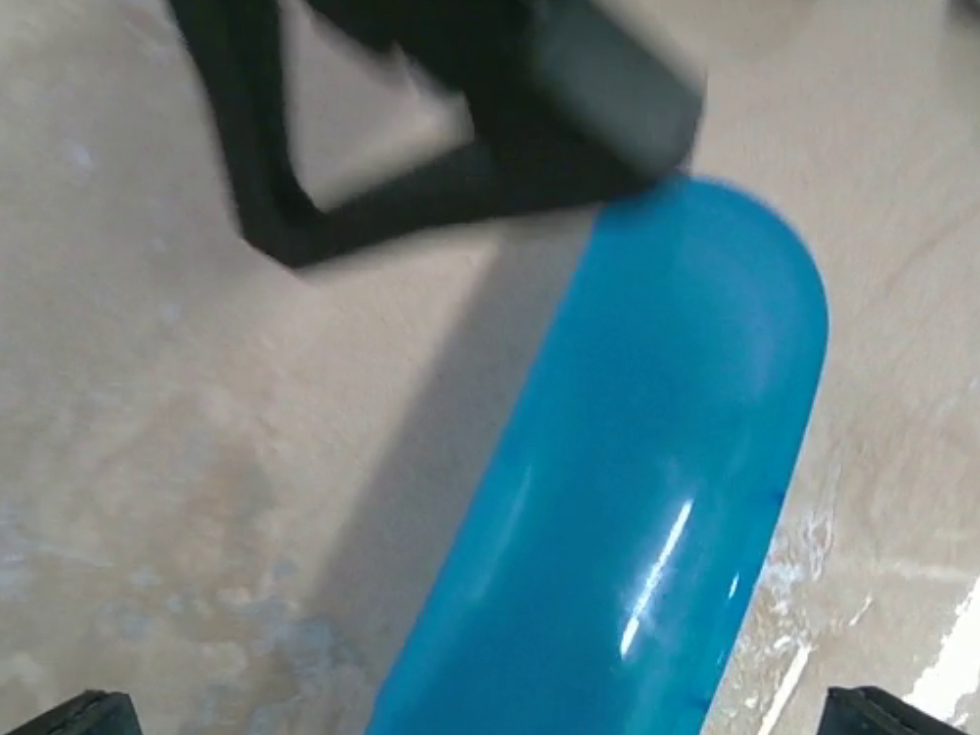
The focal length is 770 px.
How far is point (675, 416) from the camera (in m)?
0.16
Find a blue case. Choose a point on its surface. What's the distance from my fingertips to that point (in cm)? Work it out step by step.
Where the fingertips would meet: pixel (479, 732), depth ≈ 9.5 cm
Blue case: pixel (541, 704), depth ≈ 14.9 cm
Forward = object depth - fingertip depth = 14.9 - 9.5 = 5.4 cm
Right of the fingertips ≈ 1.3 cm
Down from the fingertips ≈ 1.4 cm
Total distance = sqrt(forward^2 + right^2 + down^2) = sqrt(5.4^2 + 1.3^2 + 1.4^2) = 5.7 cm
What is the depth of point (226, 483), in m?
0.18
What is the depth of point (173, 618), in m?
0.17
